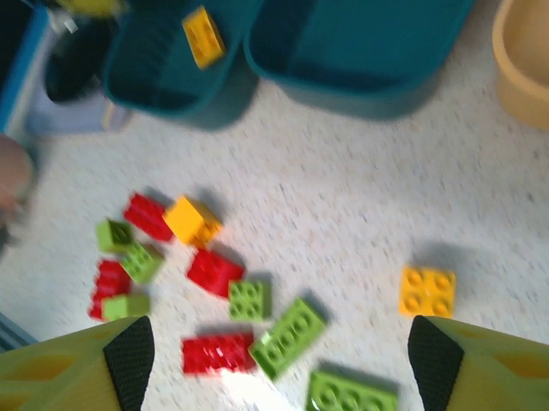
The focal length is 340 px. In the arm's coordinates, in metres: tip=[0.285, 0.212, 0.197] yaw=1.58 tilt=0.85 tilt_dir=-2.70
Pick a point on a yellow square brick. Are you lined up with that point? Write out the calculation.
Yellow square brick: at (426, 291)
Going straight down, the gripper lands at: (384, 317)
Gap right in the image ≈ 0.033 m
Gap up in the image ≈ 0.017 m
Image right, in the arm's axes = (cos(yaw), sin(yaw)) = (cos(1.58), sin(1.58)) = (-0.009, 1.000)
Image up, in the arm's axes = (-sin(yaw), cos(yaw)) = (-1.000, -0.009)
Move = gap right × image right + gap up × image up = 0.033 × (-0.009, 1.000) + 0.017 × (-1.000, -0.009) = (-0.017, 0.033) m
Target = tip + move = (0.285, 0.212) + (-0.017, 0.033) = (0.268, 0.245) m
Length of the move = √((-0.017)² + 0.033²) = 0.037 m
Lined up (within 0.02 m)? 0.037 ≥ 0.02, so no
